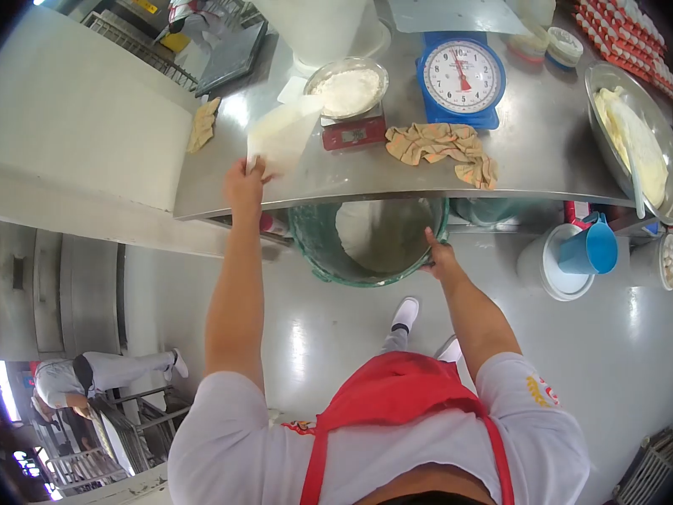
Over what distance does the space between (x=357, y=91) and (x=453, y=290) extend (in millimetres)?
467

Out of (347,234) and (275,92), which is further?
(347,234)

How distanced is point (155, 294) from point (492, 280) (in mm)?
2599

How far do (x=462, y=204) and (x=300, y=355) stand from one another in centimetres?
120.8

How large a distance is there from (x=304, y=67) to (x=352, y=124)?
310mm

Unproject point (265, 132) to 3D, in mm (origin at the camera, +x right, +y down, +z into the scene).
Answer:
(-124, -210, 404)

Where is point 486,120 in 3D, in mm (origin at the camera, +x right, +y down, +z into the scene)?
(330, -293, 446)

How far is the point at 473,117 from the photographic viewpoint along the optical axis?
1.475ft

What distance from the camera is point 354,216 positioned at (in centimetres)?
105.5

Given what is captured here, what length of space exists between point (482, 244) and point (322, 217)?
82.1 cm

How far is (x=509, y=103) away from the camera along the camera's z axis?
43.1 cm

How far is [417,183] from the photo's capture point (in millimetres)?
503

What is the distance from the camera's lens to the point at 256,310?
14.86 inches

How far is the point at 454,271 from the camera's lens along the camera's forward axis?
0.506 meters

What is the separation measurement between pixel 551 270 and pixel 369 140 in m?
0.845

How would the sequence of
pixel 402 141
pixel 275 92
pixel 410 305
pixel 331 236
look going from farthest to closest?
pixel 410 305, pixel 331 236, pixel 275 92, pixel 402 141

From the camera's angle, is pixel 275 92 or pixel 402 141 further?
pixel 275 92

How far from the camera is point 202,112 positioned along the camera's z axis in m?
0.760

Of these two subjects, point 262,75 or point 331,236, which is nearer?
point 262,75

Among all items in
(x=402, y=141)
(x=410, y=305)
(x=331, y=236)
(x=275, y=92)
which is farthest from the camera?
(x=410, y=305)

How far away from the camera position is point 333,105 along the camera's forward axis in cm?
49.8

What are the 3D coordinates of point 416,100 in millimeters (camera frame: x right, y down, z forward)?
(199, -382, 545)

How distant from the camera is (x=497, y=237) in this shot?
109.6 cm
